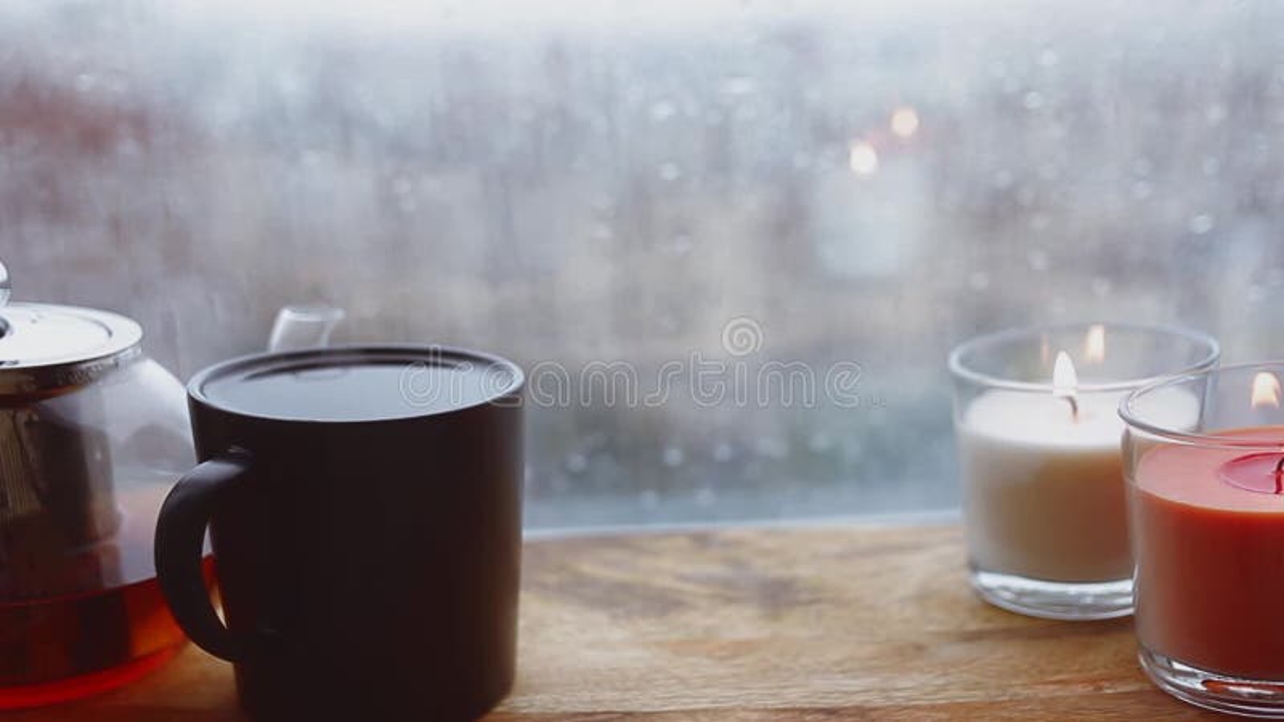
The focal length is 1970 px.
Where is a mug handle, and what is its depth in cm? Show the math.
Position in the image: (190, 552)
Endpoints: (198, 466), (198, 645)
Size in the image = 645 − 466 = 179 px
True size ≈ 4.2 cm
Depth = focal length × true size ÷ size in the image = 1970 × 4.2 ÷ 179 = 46.2 cm
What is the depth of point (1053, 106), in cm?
61.4
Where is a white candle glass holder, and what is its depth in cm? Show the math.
Position in the image: (1055, 459)
Endpoints: (1026, 613), (1080, 324)
Size in the image = √((1080 − 1026)² + (613 − 324)²) = 294 px
True size ≈ 8.2 cm
Depth = focal length × true size ÷ size in the image = 1970 × 8.2 ÷ 294 = 54.9 cm
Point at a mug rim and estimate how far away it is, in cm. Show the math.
Position in the image: (366, 350)
Endpoints: (186, 385), (524, 373)
Size in the image = √((524 − 186)² + (385 − 373)²) = 338 px
True size ≈ 8.7 cm
Depth = focal length × true size ÷ size in the image = 1970 × 8.7 ÷ 338 = 50.7 cm
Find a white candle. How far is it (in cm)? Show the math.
Position in the image: (1048, 482)
Endpoints: (1032, 578), (1068, 360)
Size in the image = √((1068 − 1032)² + (578 − 360)²) = 221 px
True size ≈ 6.1 cm
Depth = focal length × true size ÷ size in the image = 1970 × 6.1 ÷ 221 = 54.4 cm
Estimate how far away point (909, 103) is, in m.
0.611
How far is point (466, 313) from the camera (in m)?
0.617
